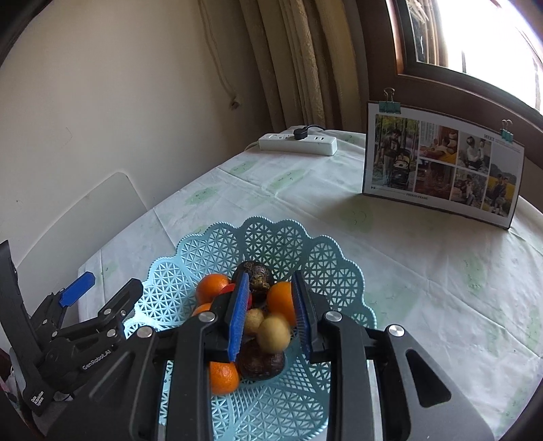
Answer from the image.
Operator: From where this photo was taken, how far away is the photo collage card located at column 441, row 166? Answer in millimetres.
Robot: 217 millimetres.
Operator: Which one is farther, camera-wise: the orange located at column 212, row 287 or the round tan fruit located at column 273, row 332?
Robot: The orange.
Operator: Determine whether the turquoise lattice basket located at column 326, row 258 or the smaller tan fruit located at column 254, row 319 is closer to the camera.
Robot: The smaller tan fruit.
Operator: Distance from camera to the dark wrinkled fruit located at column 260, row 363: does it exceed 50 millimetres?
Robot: Yep.
